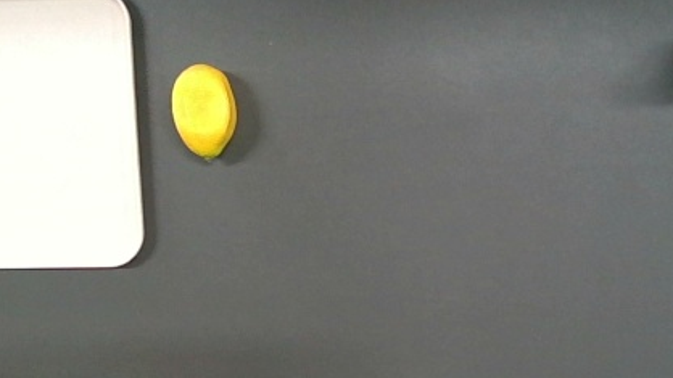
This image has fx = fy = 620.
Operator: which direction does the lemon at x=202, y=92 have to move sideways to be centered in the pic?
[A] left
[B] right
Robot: [B]
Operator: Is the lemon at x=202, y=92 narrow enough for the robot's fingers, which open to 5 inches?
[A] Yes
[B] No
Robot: [A]
